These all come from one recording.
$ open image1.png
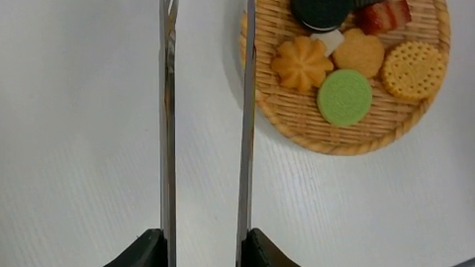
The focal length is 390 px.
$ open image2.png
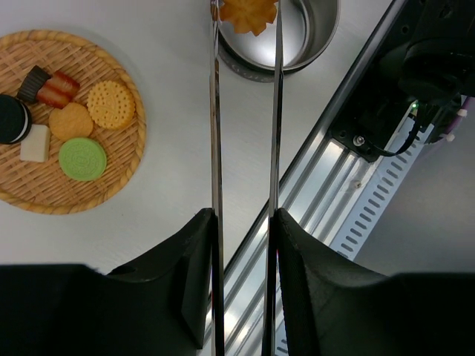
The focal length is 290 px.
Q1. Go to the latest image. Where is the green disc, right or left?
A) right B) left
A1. B

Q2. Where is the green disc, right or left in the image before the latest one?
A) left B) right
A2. B

